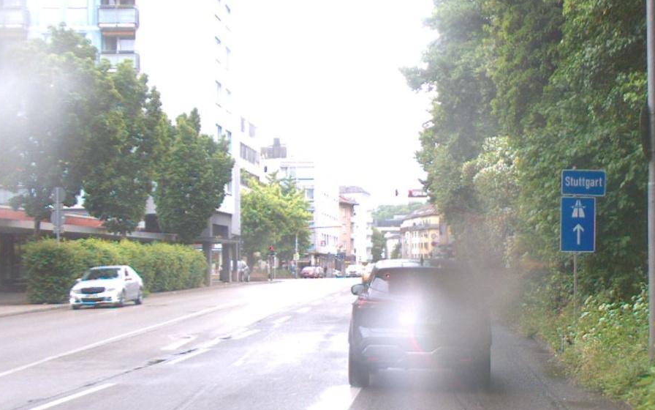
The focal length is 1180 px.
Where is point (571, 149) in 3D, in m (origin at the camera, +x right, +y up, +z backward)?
(4.22, 0.92, -20.27)

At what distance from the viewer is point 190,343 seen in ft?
73.5

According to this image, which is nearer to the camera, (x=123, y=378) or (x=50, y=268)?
(x=123, y=378)

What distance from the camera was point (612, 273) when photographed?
70.5 ft

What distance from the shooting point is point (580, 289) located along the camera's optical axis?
2170 cm

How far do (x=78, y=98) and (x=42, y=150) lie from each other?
2768mm

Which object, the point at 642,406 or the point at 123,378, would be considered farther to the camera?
the point at 123,378

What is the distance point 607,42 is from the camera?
14.2 m

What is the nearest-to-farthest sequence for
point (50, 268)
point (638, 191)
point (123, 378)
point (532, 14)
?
point (123, 378), point (638, 191), point (532, 14), point (50, 268)

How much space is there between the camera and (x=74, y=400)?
13.0 m

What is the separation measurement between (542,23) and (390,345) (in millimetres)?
11838

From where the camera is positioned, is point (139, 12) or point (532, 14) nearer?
point (532, 14)

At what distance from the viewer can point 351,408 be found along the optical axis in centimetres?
1345

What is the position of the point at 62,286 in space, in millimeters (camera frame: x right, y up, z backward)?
(-9815, -2905, -44508)

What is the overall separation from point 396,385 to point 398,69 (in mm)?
27211

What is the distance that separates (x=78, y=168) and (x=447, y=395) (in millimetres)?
35886

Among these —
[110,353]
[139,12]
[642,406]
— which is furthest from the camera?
[139,12]

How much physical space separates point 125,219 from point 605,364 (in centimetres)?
4656

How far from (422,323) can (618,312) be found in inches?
186

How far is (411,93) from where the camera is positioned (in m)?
41.2

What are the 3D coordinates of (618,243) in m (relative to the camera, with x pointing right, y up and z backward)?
(5.06, -0.63, -20.26)

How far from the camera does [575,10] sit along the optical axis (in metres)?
14.5

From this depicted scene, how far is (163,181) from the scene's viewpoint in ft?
237
